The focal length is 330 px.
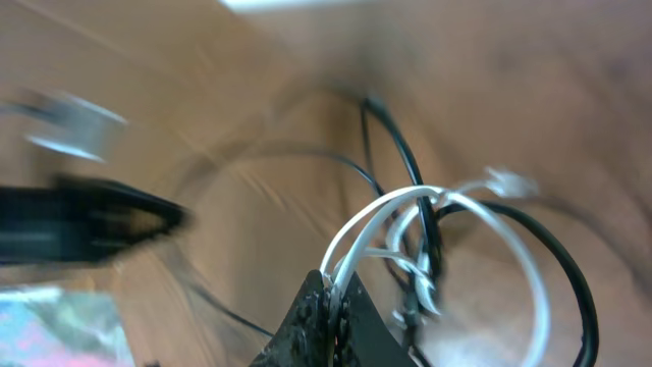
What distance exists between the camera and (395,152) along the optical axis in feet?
1.244

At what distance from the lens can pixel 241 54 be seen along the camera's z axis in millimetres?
696

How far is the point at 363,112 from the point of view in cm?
42.8

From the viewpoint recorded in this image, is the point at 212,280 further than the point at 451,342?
Yes

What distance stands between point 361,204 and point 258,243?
0.630 feet

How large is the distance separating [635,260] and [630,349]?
0.059 m

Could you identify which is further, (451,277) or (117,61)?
(117,61)

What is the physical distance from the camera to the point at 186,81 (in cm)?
83.0

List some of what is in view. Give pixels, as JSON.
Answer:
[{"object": "looped white cable", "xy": [377, 220]}]

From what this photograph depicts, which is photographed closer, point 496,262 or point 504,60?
point 496,262

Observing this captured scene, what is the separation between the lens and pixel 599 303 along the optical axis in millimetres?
233

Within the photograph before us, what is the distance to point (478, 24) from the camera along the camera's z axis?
350mm

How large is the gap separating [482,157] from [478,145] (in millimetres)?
14

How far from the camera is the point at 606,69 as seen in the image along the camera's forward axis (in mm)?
265

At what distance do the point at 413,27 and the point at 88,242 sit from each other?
407mm

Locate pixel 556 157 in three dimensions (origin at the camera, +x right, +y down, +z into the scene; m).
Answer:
(0.194, -0.020, 0.272)

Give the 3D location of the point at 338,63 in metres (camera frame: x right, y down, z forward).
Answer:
(0.023, -0.173, 0.483)

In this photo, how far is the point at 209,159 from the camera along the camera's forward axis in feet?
2.212
